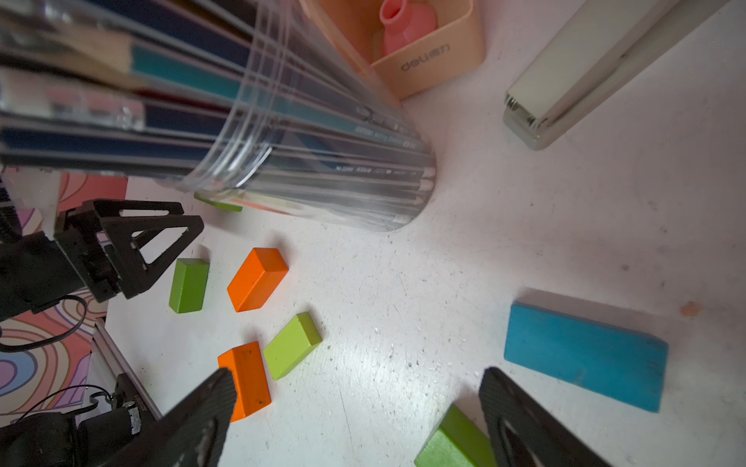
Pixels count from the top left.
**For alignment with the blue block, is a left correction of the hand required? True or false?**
False.

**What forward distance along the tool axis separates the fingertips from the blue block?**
2.8cm.

